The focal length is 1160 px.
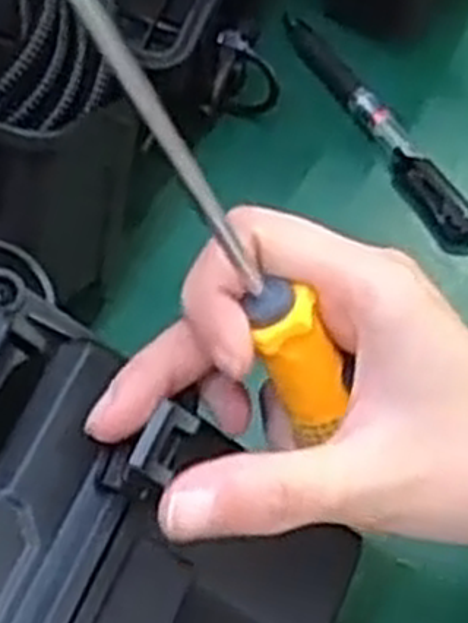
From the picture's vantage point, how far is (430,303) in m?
0.299

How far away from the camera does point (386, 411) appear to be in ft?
0.950

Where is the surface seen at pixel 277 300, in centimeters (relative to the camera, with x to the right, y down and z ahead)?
(1.1, -0.3, 29.2)

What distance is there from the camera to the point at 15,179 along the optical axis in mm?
364

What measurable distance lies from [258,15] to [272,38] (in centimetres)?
1.5

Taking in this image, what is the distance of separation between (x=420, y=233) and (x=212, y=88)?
0.348ft

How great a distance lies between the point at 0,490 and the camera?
0.948 feet

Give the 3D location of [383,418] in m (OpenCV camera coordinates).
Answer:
(0.038, 0.027, 0.289)

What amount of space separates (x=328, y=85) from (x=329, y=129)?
0.068 feet

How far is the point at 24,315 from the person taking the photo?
1.042ft

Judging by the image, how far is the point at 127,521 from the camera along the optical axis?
0.979 feet

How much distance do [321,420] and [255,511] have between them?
48 millimetres

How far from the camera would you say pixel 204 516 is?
0.265 m

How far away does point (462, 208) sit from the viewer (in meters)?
0.477

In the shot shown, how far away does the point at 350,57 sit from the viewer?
515 mm

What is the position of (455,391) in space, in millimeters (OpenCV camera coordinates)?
(57, 21, 296)
